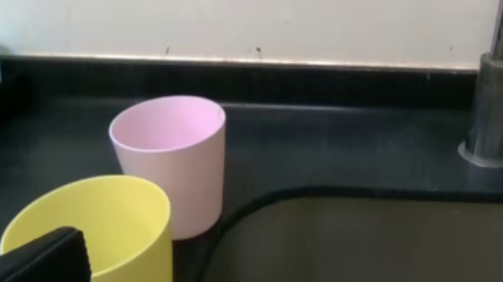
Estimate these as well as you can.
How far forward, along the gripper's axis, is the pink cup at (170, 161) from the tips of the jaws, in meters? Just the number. 0.165
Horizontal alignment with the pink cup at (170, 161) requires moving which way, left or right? left
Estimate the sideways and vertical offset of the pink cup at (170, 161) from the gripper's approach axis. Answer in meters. 0.093 left and 0.095 down
